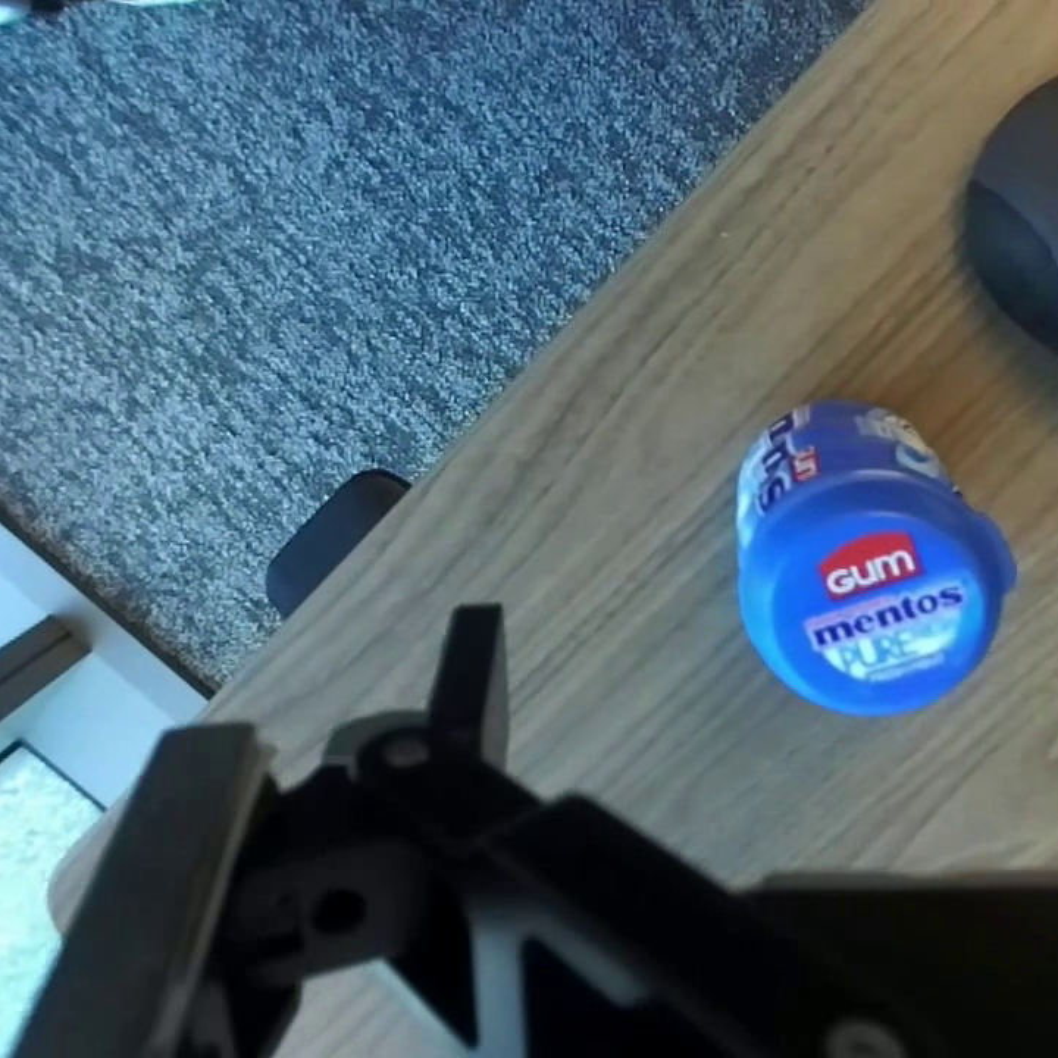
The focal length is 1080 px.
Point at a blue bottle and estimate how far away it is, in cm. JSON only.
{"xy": [875, 556], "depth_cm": 22.2}
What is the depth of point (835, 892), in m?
0.097
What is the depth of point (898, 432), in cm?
27.3
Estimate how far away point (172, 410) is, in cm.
113.3
